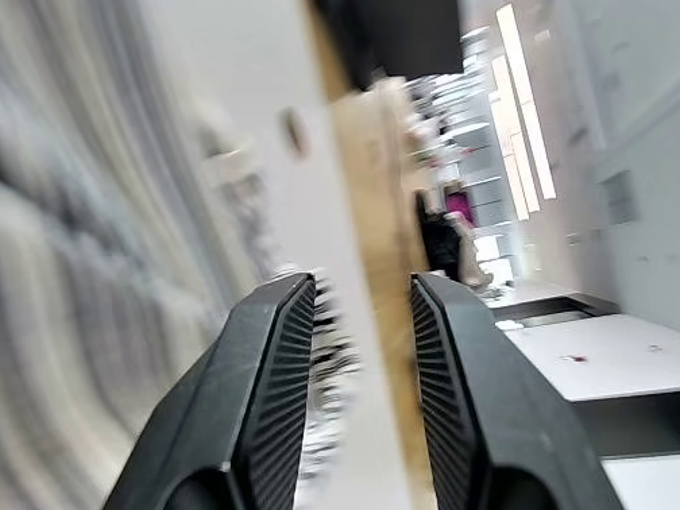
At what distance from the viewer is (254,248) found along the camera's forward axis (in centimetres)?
25.1

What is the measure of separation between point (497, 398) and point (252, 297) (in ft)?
0.161

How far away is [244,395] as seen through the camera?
62 millimetres

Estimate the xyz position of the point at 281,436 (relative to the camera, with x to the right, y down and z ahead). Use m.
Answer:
(-0.010, 0.030, 0.069)

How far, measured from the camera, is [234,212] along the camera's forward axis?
0.779 feet

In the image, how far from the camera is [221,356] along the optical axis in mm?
68

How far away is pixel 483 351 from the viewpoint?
64 millimetres

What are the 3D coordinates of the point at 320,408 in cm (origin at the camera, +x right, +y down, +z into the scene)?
(-1.4, 10.9, 29.3)

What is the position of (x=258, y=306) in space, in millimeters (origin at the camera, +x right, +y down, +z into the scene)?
(-15, 10, 78)

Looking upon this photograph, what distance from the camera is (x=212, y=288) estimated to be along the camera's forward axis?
200 mm

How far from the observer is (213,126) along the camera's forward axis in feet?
0.778

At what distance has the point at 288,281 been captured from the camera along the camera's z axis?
0.303ft

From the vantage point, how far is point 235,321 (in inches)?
2.96
